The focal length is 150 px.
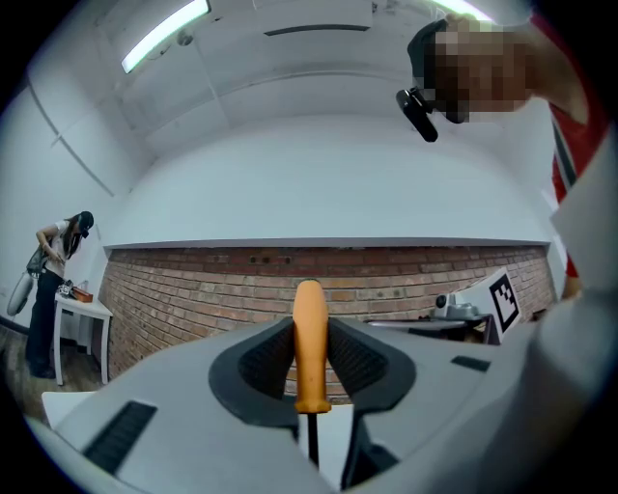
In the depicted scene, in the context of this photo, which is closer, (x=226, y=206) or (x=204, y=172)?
(x=226, y=206)

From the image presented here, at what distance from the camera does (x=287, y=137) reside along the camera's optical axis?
3.626ft

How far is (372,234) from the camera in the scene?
0.61 m

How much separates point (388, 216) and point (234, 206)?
824 millimetres

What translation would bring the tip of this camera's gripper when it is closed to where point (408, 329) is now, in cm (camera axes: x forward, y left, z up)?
(-0.3, -8.2, -2.1)

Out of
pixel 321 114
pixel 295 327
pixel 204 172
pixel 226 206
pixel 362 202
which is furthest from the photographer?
pixel 321 114

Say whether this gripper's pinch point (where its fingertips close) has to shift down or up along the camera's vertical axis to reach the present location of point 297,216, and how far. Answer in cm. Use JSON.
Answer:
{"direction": "up", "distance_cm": 20.2}

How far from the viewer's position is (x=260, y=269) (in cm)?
73.0

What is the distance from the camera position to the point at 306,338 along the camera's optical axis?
3.54 inches

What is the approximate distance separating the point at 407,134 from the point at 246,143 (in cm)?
158.3

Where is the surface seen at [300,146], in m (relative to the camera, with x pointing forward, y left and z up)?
(1.007, 0.068, 0.796)

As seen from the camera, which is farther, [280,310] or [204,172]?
[204,172]

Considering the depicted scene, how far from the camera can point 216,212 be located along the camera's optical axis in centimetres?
75.9

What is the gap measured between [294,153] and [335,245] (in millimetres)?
768

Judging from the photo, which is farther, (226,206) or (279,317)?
(226,206)

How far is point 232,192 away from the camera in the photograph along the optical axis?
0.82 m

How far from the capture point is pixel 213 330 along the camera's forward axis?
60.4 centimetres

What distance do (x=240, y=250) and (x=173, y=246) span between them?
538mm

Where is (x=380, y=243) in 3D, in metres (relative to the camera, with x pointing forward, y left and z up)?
(0.654, -0.340, 0.019)

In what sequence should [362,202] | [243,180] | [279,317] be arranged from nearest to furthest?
[279,317] → [362,202] → [243,180]

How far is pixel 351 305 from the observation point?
0.62 meters

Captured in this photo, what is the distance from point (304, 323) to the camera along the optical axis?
94 millimetres

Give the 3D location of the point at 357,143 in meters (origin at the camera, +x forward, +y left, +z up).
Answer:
(0.986, -0.384, 0.833)

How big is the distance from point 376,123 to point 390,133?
0.28 meters

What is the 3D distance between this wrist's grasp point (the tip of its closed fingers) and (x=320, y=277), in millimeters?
586

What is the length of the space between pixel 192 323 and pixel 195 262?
0.37m

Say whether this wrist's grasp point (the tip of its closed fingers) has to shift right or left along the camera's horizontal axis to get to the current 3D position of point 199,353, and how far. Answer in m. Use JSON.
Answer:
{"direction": "left", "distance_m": 0.051}
